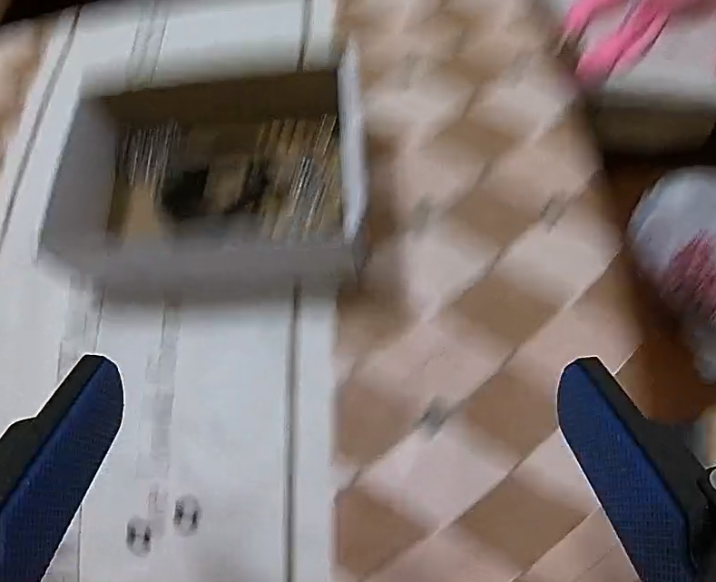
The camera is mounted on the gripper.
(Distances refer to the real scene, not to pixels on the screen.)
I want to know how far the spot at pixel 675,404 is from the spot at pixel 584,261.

about 51.5 centimeters

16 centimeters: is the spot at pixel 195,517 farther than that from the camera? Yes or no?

yes

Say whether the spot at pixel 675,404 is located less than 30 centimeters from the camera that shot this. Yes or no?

no

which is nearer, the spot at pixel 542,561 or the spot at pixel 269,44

the spot at pixel 542,561

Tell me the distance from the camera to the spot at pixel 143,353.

about 31.7 centimeters

